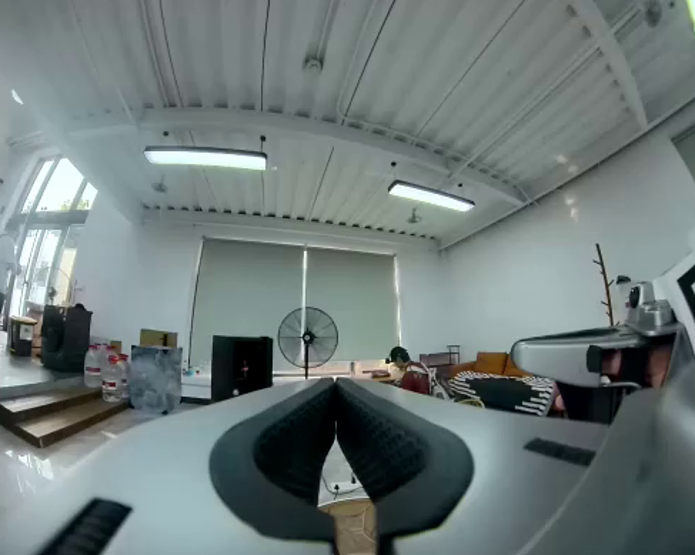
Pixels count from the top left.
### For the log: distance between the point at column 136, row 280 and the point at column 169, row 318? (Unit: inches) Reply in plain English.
The vector from the point at column 136, row 280 to the point at column 169, row 318 has a length of 34.5 inches.

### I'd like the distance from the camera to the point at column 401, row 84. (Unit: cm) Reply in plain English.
The point at column 401, row 84 appears at a camera distance of 137.5 centimeters.

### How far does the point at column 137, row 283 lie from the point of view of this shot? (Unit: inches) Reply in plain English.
Relative to the camera, the point at column 137, row 283 sits at a depth of 101.4 inches.

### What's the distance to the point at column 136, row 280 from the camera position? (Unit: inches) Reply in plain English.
Along the camera's viewing axis, the point at column 136, row 280 is 101.3 inches out.

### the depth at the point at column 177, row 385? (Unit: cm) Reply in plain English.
The point at column 177, row 385 has a depth from the camera of 229.4 centimeters.

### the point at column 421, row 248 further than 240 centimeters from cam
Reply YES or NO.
YES

